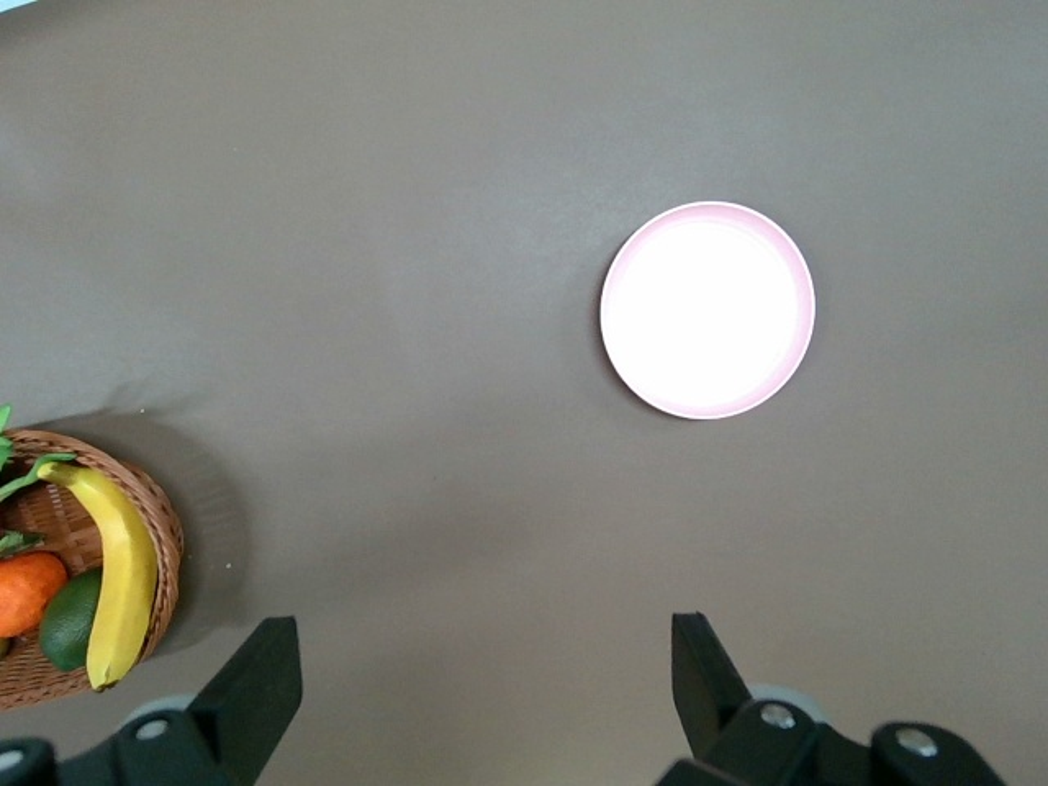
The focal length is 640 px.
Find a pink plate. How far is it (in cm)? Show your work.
Pixel: (706, 311)
Endpoints: (707, 202), (707, 420)
Span in the image = 420 − 202 = 218 px
True span ≈ 20.0 cm
Depth = focal length × true span ÷ span in the image = 640 × 20.0 ÷ 218 = 58.7 cm
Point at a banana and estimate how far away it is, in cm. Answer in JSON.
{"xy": [117, 564], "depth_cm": 54.6}
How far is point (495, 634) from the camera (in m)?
0.634
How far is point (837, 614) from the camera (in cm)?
63.8
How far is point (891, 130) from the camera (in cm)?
58.3
